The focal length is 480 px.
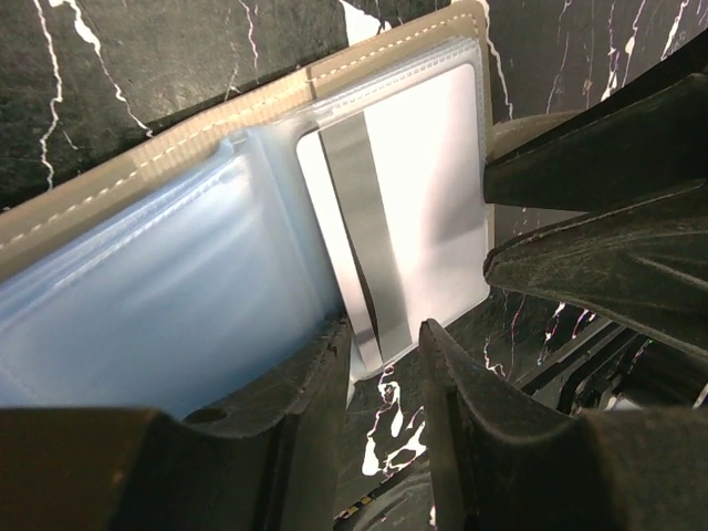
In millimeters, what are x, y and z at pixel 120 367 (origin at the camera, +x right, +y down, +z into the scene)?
(-49, 22, 105)

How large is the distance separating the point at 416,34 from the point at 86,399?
4.54 inches

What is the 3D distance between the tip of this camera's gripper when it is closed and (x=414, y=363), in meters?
0.051

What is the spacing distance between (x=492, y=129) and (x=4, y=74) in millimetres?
125

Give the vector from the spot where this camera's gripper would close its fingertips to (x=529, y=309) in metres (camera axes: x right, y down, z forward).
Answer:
(0.081, 0.003, 0.091)

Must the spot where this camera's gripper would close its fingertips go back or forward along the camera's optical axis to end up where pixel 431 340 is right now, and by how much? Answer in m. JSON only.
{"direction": "back", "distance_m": 0.030}

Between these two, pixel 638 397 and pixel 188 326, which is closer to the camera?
pixel 188 326

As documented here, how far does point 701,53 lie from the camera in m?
0.115

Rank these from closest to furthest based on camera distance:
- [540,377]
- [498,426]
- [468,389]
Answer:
[498,426], [468,389], [540,377]

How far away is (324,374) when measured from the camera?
0.330ft

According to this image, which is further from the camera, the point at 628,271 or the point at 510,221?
the point at 510,221

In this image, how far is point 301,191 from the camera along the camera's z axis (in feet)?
0.382

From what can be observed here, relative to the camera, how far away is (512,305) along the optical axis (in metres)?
0.227

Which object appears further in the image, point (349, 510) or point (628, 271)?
point (349, 510)

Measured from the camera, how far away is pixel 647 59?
0.685 ft

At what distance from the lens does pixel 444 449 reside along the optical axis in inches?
3.46

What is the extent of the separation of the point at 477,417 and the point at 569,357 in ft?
0.900

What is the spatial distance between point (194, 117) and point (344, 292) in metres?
0.060

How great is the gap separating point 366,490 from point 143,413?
20.0cm

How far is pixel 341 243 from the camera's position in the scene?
0.420 ft

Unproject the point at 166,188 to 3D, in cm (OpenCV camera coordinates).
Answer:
(-3.7, -1.5, 9.9)

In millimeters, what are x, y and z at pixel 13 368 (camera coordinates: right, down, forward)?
(-63, 19, 93)

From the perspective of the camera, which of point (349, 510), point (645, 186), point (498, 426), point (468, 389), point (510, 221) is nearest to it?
point (498, 426)

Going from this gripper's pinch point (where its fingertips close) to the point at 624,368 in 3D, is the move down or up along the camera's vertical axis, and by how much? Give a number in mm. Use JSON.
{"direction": "down", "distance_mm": 65}

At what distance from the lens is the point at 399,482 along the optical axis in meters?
0.240

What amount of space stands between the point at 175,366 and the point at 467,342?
137 mm

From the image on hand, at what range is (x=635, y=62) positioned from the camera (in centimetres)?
20.3
